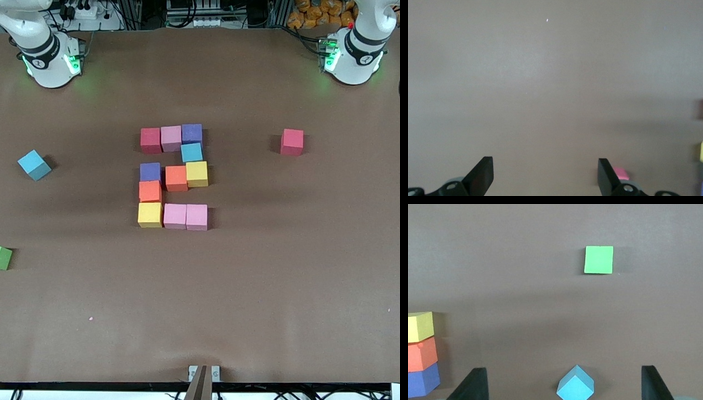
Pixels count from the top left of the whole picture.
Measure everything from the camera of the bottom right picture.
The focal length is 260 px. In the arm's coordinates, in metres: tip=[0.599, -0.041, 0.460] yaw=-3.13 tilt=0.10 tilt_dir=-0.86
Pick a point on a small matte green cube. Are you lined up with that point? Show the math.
Small matte green cube: at (598, 259)
Going straight down, the gripper lands at: (588, 291)
Offset right in the image ≈ 0.024 m
Offset up in the image ≈ 0.074 m
Image right, in the arm's axes = (cos(yaw), sin(yaw)) = (cos(-3.13), sin(-3.13)) = (-1.000, -0.012)
Image up, in the arm's axes = (-sin(yaw), cos(yaw)) = (0.012, -1.000)
Move = offset right × image right + offset up × image up = 0.024 × (-1.000, -0.012) + 0.074 × (0.012, -1.000) = (-0.023, -0.074) m
New position = tip + move = (0.599, -0.041) + (-0.023, -0.074) = (0.576, -0.115) m
Length of the move = √((-0.023)² + (-0.074)²) = 0.077 m
Lined up (within 0.02 m)? 0.077 ≥ 0.02, so no
